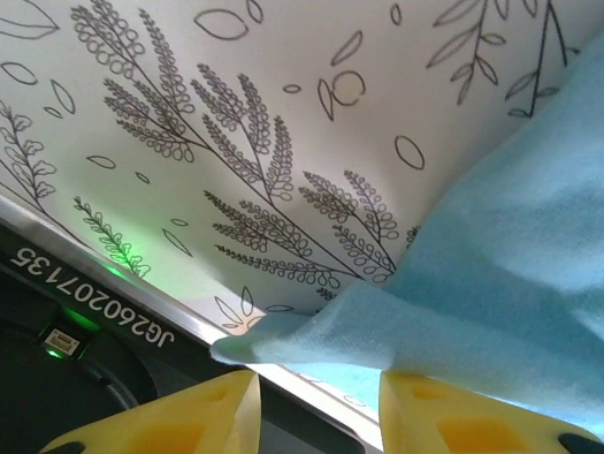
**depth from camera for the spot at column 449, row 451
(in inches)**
Close to 2.4 in.

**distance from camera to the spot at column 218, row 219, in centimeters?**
The camera is 9.9 cm from the spot at column 218, row 219.

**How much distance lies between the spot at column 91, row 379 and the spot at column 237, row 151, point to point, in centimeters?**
The distance is about 6.9 cm.

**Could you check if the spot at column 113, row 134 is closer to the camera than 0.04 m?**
No

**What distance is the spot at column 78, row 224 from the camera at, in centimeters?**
Looks like 10.7 cm.

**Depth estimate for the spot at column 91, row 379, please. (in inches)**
Its depth is about 4.4 in.

